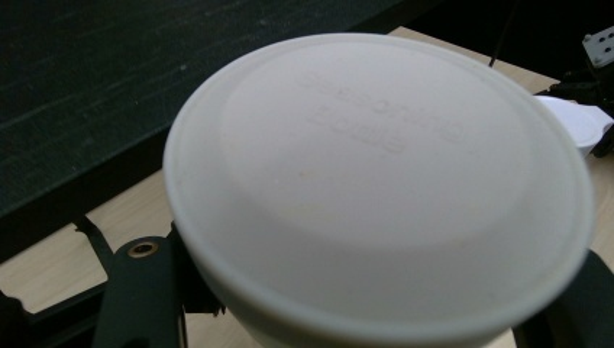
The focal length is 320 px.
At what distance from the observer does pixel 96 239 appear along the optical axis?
31.8 cm

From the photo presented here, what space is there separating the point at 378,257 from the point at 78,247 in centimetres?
36.4

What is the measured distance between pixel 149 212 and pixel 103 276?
76 millimetres

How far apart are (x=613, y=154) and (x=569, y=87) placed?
0.314ft

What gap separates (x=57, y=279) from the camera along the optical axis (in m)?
0.296

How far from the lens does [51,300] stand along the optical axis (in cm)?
28.2

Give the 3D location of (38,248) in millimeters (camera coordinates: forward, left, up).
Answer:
(318, 274, -76)

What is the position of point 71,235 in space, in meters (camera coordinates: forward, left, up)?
(0.327, 0.247, -0.064)

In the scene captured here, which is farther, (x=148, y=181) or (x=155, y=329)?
(x=148, y=181)

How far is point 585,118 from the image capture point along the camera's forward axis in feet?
1.197

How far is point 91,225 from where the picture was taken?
12.83 inches

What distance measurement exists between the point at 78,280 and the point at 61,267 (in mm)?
27

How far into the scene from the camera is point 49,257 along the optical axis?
311 mm

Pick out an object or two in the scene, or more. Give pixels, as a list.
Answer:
- white lid (377,189)

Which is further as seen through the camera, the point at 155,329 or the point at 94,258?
the point at 94,258

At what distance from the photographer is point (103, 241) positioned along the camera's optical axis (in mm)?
317

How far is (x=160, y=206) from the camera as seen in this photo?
348 millimetres
